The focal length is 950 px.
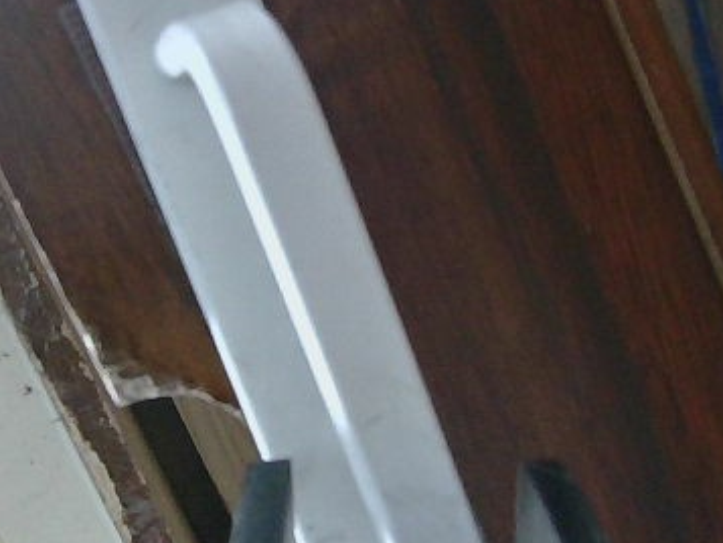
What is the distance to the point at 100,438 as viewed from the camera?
246 millimetres

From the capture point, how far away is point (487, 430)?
0.275 m

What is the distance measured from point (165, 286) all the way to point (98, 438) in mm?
43

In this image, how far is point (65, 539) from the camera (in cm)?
25.0

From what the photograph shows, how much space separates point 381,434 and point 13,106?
0.487 ft

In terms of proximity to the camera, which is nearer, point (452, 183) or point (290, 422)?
point (290, 422)

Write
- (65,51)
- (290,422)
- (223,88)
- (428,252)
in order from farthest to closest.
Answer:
1. (428,252)
2. (65,51)
3. (290,422)
4. (223,88)

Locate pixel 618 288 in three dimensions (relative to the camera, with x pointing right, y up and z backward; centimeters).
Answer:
(7.6, -0.5, -28.4)

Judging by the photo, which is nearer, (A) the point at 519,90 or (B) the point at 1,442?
(B) the point at 1,442

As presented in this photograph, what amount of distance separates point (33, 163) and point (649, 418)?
7.51 inches

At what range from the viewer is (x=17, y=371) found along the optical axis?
247 mm

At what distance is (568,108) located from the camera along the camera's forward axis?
10.99 inches

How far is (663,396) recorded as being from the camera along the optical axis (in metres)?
0.289

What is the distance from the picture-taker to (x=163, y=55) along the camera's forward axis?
0.502ft

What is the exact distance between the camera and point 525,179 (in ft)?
0.907

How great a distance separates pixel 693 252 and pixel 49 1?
198 mm

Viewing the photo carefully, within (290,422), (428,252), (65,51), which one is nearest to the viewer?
(290,422)

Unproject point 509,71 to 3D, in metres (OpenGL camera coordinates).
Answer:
(0.043, 0.058, -0.275)

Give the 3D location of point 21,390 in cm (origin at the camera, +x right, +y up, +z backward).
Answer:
(-8.9, -3.1, -24.7)

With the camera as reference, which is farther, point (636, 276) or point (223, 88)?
point (636, 276)

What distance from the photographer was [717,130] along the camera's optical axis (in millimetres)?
284

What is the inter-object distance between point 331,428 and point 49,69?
0.132 m

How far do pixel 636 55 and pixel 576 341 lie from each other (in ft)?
0.284
